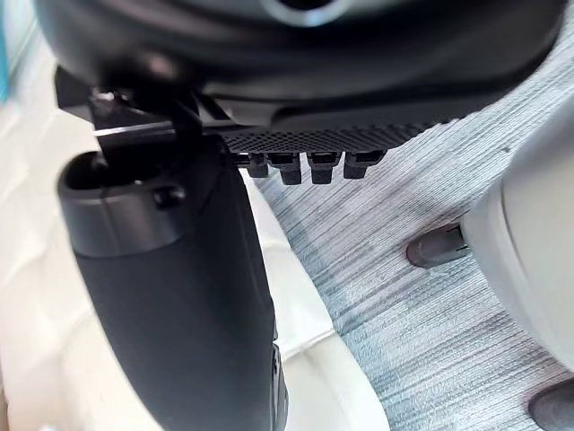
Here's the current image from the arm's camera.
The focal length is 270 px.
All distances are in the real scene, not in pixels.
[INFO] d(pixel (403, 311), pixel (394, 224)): 19 cm
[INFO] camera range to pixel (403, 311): 58 cm
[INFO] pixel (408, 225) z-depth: 59 cm
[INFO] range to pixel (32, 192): 53 cm
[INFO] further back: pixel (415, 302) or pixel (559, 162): pixel (415, 302)
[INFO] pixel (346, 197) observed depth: 66 cm
